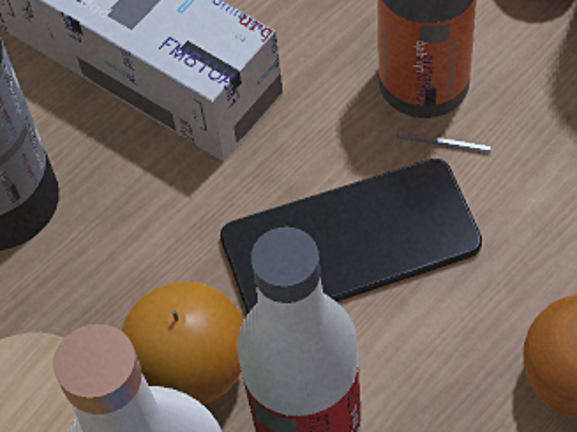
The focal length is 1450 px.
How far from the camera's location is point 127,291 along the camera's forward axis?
907mm

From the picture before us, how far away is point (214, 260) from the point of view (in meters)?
0.914

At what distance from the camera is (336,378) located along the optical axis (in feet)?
2.351

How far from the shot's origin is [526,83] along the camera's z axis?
0.966 meters

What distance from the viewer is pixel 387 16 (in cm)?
88.4

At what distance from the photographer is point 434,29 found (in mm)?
873

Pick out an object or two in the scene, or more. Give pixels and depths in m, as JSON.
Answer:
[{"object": "phone", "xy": [367, 230], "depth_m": 0.908}]
